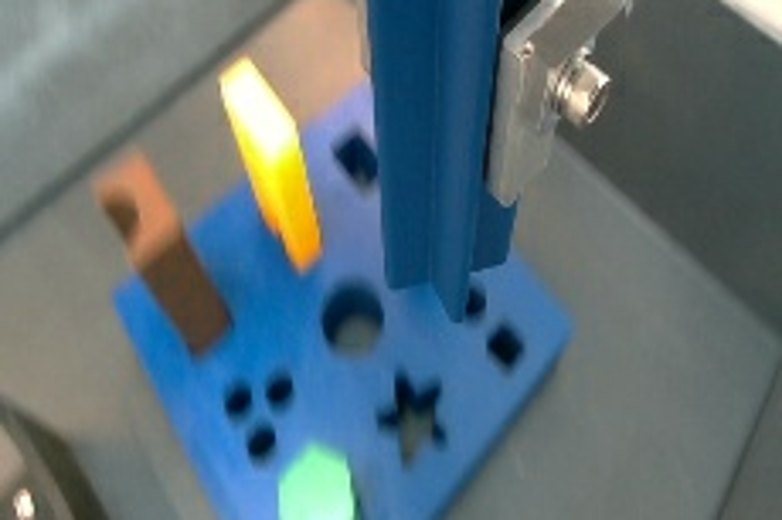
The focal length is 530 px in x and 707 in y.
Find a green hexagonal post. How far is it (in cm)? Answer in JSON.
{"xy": [317, 511], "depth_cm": 26.7}
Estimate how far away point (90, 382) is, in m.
0.39
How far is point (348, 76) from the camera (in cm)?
51.7
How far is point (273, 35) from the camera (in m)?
0.54
